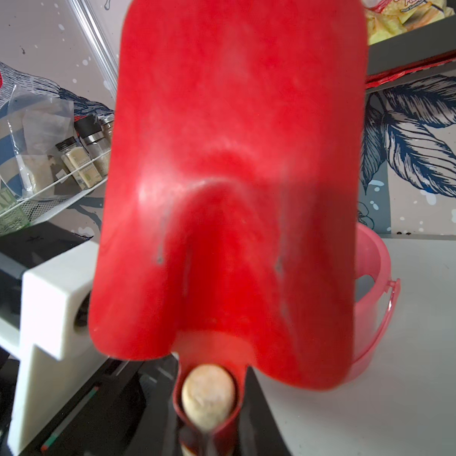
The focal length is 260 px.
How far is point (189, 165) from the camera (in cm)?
5.6
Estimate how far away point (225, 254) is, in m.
0.060
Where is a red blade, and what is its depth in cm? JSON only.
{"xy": [186, 190], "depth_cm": 5.6}
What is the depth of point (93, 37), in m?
0.680
